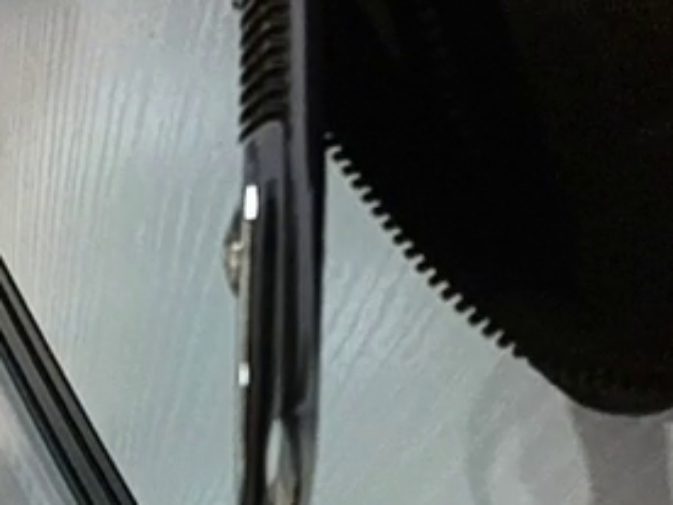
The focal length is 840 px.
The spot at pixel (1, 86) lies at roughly twenty-two centimetres from the camera.
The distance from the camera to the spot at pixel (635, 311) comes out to eight centimetres.
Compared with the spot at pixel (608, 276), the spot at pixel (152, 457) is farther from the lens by thirteen centimetres.
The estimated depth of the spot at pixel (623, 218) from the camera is eight centimetres.
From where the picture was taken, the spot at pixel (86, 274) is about twenty centimetres away.
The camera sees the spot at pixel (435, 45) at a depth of nine centimetres.
